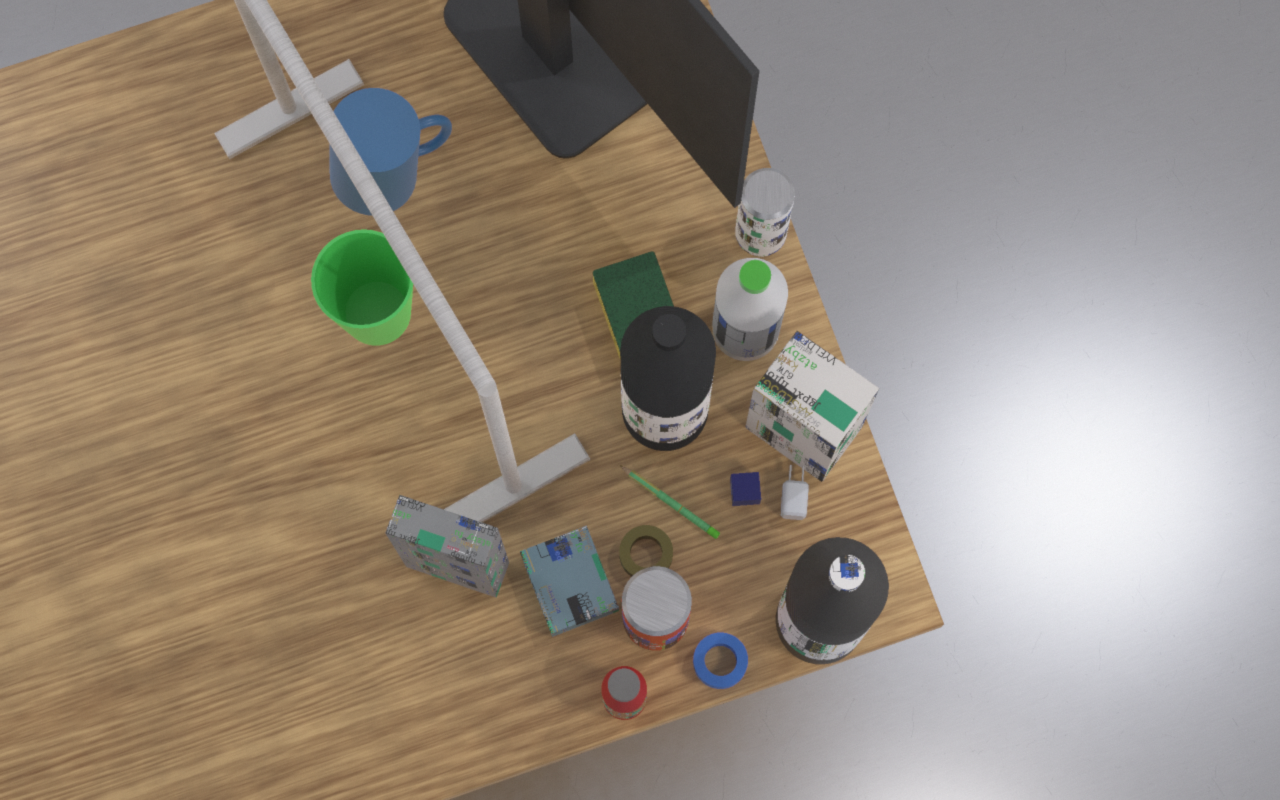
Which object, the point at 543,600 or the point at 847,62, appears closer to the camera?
the point at 543,600

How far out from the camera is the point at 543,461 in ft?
7.610

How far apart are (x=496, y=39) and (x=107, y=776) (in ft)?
2.782

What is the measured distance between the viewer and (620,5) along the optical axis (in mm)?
2110

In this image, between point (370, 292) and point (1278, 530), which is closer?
point (370, 292)

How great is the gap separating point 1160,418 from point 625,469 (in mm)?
1088

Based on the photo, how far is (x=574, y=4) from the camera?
7.405ft

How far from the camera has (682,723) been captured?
3.044 metres

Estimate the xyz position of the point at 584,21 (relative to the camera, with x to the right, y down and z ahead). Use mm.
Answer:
(-54, -371, 2267)

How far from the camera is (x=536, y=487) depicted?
2314 millimetres

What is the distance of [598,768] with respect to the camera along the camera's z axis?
3031mm

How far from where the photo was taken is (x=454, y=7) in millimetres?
2432

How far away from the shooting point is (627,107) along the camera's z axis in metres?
2.407

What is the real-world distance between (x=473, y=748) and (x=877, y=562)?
1.541 feet

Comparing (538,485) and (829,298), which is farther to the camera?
(829,298)

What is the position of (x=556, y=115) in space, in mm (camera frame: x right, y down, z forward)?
(-87, -296, 2405)

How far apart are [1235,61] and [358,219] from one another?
4.761ft
